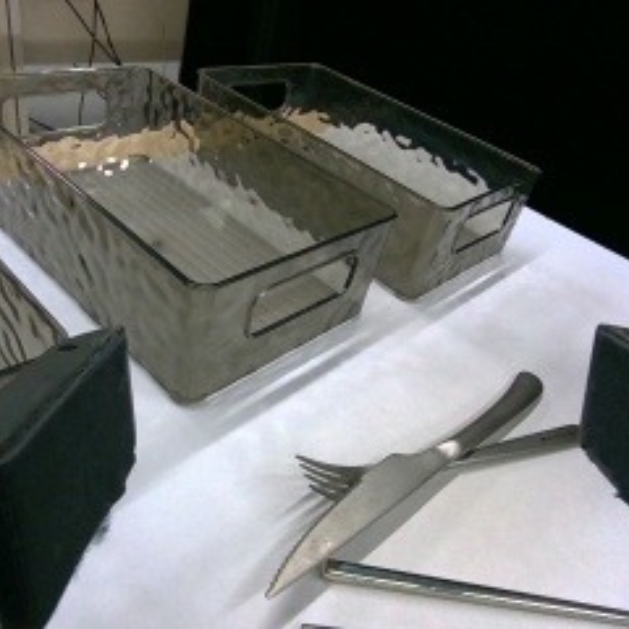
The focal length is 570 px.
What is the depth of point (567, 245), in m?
0.547
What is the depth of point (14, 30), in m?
1.272
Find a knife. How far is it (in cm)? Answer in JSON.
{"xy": [402, 473], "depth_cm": 26.4}
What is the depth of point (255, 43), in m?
1.258
